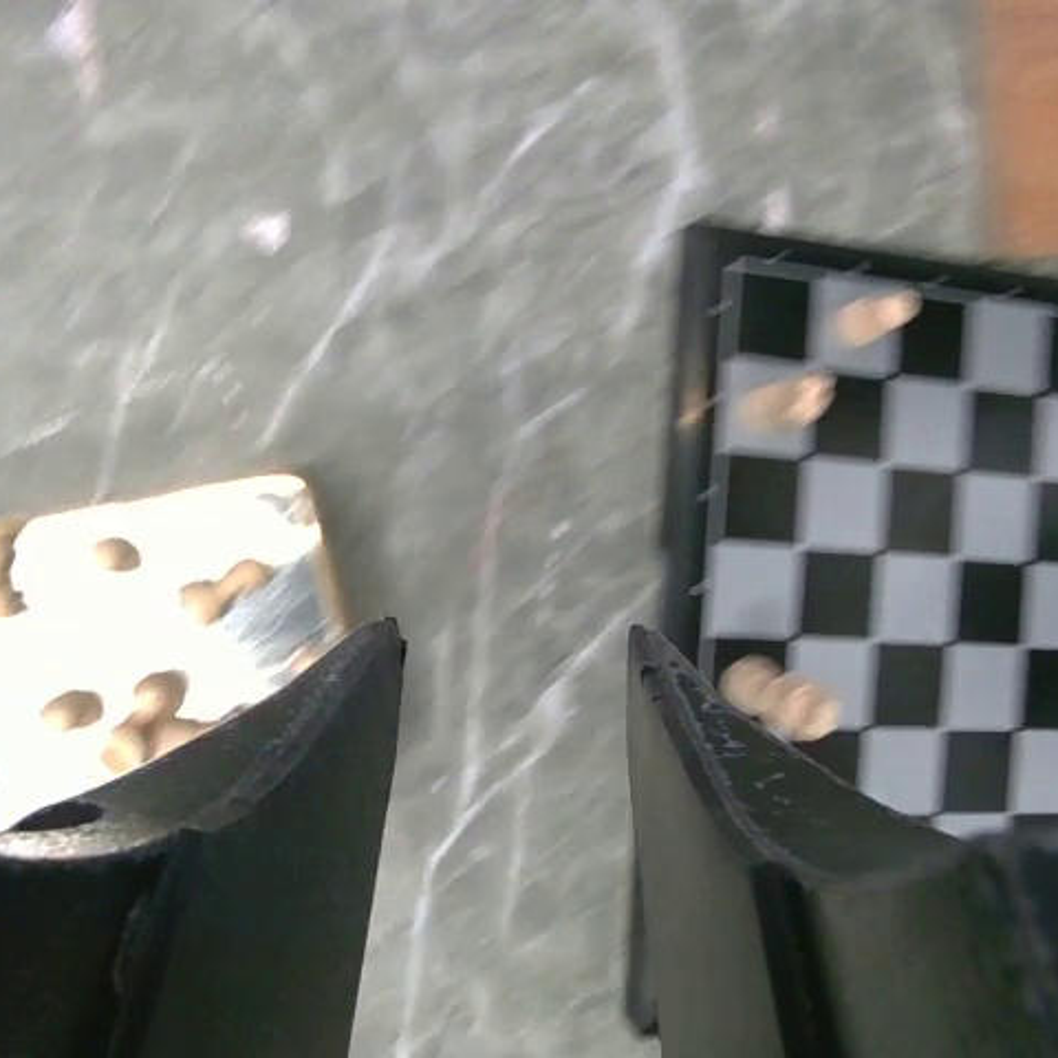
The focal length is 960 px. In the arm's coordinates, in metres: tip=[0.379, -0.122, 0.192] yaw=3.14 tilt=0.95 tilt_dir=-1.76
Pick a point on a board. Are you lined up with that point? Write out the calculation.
Board: pixel (1006, 552)
Spot straight below the gripper: (404, 605)
Error right in the image ≈ 0.219 m
Error up in the image ≈ 0.020 m
Image right, in the arm's axes = (cos(yaw), sin(yaw)) = (cos(3.14), sin(3.14)) = (-1.000, 0.002)
Image up, in the arm's axes = (-sin(yaw), cos(yaw)) = (-0.002, -1.000)
Move = error right × image right + error up × image up = 0.219 × (-1.000, 0.002) + 0.020 × (-0.002, -1.000) = (-0.219, -0.020) m
Goal = tip + move = (0.379, -0.122) + (-0.219, -0.020) = (0.160, -0.142) m
Length of the move = √((-0.219)² + (-0.020)²) = 0.220 m
Lined up (within 0.02 m)? 0.220 ≥ 0.02, so no
